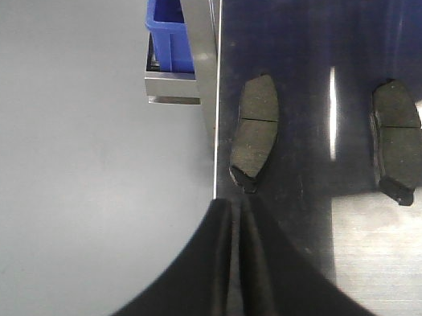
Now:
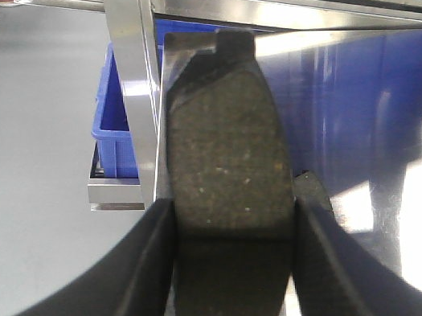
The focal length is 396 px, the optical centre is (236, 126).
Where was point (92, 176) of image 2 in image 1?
[148, 69]
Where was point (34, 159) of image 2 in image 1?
[91, 49]
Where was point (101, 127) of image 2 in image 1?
[155, 18]
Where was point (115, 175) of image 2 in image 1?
[170, 69]
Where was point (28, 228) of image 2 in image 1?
[92, 115]
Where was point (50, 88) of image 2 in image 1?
out of view
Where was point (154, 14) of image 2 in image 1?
out of view
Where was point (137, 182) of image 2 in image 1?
[193, 77]
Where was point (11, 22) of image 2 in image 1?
out of view
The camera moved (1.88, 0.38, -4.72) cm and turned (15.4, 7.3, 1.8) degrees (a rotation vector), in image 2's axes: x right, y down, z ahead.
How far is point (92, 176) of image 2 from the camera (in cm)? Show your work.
Match in image 1: (148, 69)
Lens distortion: small
With the camera's turn undone = (148, 69) rotated by (-15.4, -7.3, -1.8) degrees = (93, 180)
Parallax in y = 180 - 176 = 4 px, too small to triangulate
Depth by eye: about 93.3 cm
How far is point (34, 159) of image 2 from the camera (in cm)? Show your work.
Match in image 1: (91, 49)
Lens distortion: small
With the camera's turn undone = (91, 49) rotated by (-15.4, -7.3, -1.8) degrees = (32, 161)
Parallax in x = 32 - 34 = -2 px, too small to triangulate
Depth by eye: about 142.3 cm
